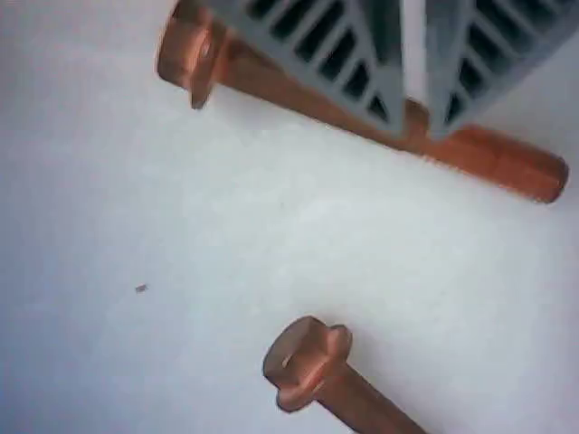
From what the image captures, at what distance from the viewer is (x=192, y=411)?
0.160 m

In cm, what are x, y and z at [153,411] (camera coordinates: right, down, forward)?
(-5.3, 7.6, 16.0)

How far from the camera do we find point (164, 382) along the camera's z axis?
0.541 feet

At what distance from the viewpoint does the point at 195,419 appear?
6.24 inches

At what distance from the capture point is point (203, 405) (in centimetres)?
16.1

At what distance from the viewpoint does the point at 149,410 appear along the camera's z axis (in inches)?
6.32

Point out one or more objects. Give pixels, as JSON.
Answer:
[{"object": "copper bolt", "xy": [506, 162]}]

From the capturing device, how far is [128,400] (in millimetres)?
163

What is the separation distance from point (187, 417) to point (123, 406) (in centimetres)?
2.6

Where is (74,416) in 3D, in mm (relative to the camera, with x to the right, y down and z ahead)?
(-84, 78, 160)

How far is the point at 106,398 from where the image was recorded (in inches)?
6.42

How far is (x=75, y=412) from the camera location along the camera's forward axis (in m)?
0.161
